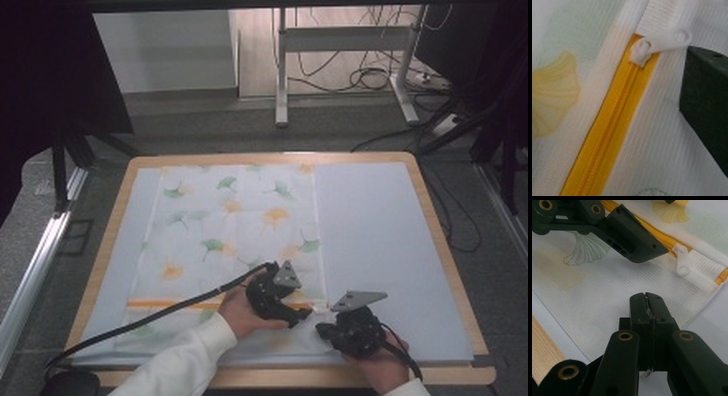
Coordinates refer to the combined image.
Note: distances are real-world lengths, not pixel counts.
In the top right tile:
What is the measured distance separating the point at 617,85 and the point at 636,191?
0.036 meters

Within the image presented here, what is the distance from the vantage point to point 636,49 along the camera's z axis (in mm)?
114

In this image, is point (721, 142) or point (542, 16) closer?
point (721, 142)

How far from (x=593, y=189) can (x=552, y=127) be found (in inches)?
0.97

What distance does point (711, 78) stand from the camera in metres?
0.086

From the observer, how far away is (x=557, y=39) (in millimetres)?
113

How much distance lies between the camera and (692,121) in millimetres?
99

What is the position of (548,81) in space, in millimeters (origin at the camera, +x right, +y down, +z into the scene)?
(-30, -6, 107)

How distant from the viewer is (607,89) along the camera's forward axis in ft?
0.357

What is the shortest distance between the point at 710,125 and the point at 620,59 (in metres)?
0.042

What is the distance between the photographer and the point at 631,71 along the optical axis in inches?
4.42

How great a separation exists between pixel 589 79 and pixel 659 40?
1.19 inches

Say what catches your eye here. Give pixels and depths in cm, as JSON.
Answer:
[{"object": "yellow zipper", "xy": [599, 143], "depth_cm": 10.3}]

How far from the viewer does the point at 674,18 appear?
12.0 cm

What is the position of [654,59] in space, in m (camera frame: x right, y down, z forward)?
(0.009, -0.015, 0.116)

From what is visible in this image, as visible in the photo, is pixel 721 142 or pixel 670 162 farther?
pixel 670 162

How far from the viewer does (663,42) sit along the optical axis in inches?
4.55

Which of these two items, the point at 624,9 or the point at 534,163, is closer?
the point at 534,163
